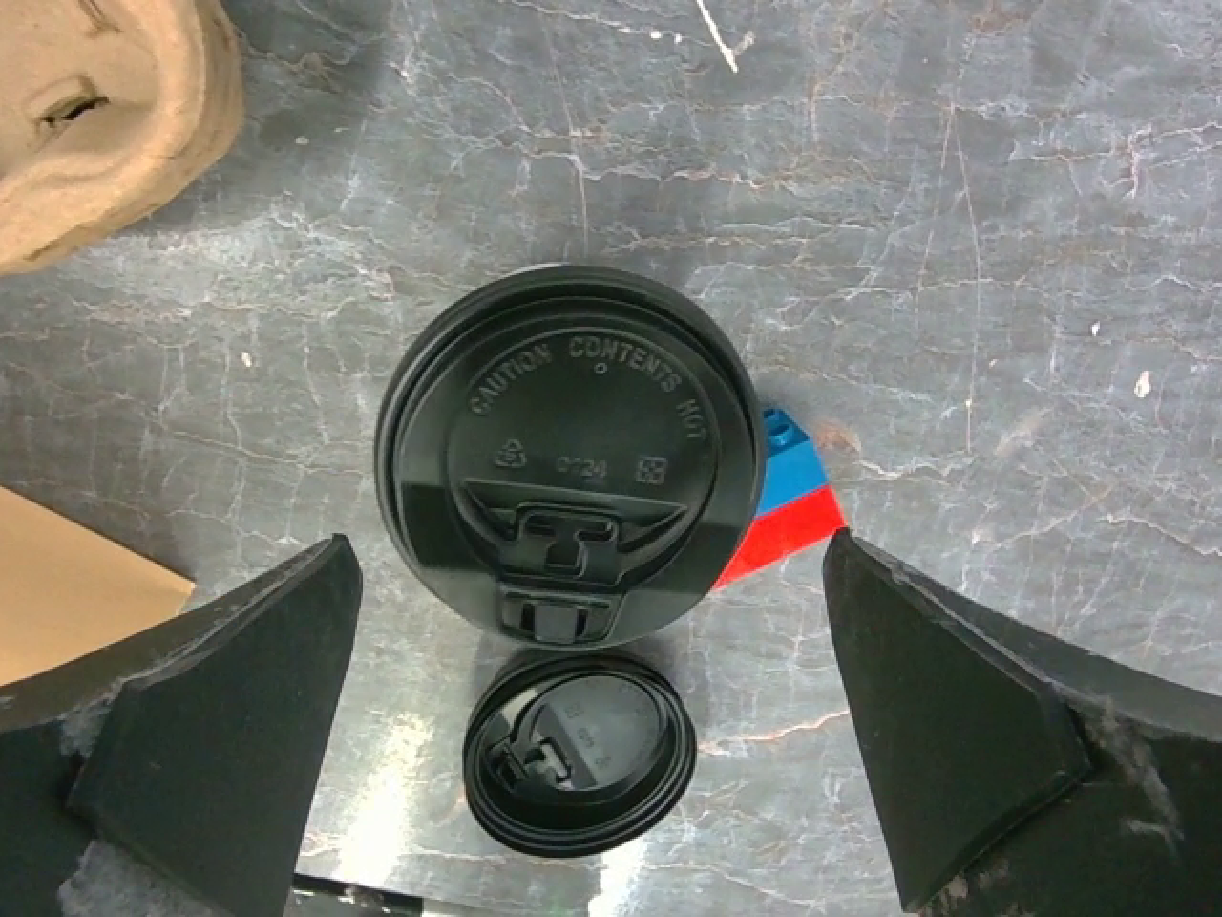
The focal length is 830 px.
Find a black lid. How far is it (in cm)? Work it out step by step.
Pixel: (571, 440)
Opposite edges: (382, 408), (754, 502)
Apparent span = sqrt((754 - 382)**2 + (502 - 408)**2) = 384 px
Physical span ~ 8.4 cm
Depth = focal length * physical span / apparent span = 830 * 8.4 / 384 = 18.2 cm
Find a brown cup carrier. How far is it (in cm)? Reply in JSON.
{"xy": [10, 123], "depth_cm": 21.7}
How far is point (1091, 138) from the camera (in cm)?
28.1
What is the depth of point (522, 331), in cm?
17.0
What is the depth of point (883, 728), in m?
0.120
